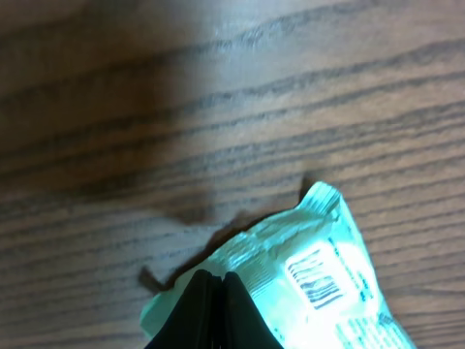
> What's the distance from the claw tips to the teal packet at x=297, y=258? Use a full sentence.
The Euclidean distance from the gripper fingertips to the teal packet at x=297, y=258 is 0.029 m.
